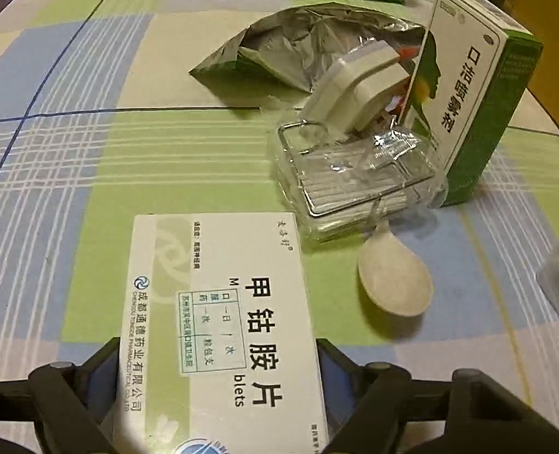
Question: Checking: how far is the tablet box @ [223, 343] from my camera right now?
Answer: 5.3 in.

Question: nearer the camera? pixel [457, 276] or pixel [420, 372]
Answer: Pixel [420, 372].

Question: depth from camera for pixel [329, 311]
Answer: 7.1 in.

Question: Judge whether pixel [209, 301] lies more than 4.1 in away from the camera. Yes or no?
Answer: Yes.

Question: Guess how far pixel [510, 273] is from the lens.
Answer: 8.1 in.

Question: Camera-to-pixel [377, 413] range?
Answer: 3.1 in.

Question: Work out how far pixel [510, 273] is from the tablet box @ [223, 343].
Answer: 6.7 in.

